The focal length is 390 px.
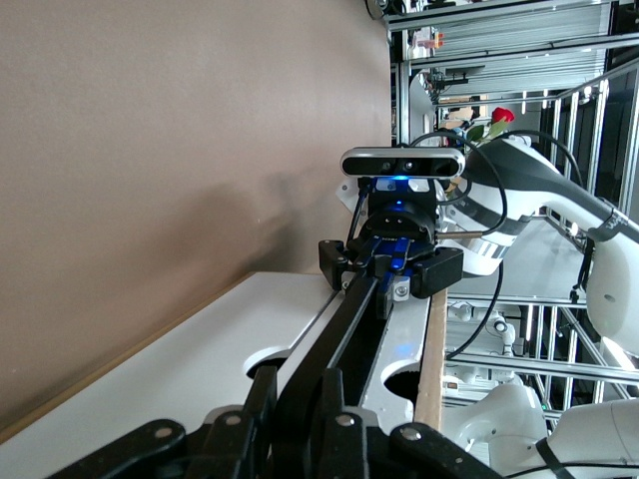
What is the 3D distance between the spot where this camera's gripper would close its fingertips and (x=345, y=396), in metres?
0.044

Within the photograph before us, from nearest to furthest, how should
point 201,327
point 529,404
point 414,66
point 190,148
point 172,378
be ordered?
point 172,378, point 201,327, point 190,148, point 529,404, point 414,66

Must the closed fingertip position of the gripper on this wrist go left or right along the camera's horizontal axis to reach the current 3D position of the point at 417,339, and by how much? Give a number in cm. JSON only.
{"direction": "right", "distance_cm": 7.3}

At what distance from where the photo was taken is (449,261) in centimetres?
32.2

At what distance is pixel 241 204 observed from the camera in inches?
15.98

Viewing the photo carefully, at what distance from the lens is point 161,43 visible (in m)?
0.288

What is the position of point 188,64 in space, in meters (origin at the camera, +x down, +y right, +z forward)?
(-0.149, -0.111, 0.318)

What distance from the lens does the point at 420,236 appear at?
12.85 inches

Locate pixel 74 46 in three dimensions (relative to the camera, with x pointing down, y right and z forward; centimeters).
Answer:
(-11.4, -14.4, 22.2)

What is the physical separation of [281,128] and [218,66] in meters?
0.146

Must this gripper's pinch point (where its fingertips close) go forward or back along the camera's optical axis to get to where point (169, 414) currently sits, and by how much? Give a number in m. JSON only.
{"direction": "forward", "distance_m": 0.038}

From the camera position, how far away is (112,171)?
250 mm

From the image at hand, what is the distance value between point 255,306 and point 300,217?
0.259 metres

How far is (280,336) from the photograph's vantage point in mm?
270

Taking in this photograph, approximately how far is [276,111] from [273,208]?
12.0 centimetres

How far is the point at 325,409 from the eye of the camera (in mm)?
127

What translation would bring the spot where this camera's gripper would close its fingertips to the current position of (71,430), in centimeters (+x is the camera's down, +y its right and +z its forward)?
(3.3, -11.8, 3.1)

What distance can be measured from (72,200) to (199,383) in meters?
0.130

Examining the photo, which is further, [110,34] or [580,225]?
[580,225]

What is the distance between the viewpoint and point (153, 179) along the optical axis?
0.934 feet

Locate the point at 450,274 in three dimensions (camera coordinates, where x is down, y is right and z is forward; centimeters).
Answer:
(2.6, 10.8, 32.7)

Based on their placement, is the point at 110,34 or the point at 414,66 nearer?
the point at 110,34

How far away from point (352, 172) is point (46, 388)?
27.0 centimetres

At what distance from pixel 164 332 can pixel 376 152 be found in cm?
23.0

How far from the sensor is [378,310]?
0.274 meters

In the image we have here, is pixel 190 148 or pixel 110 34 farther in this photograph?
pixel 190 148

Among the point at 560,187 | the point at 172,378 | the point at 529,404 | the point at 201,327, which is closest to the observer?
the point at 172,378
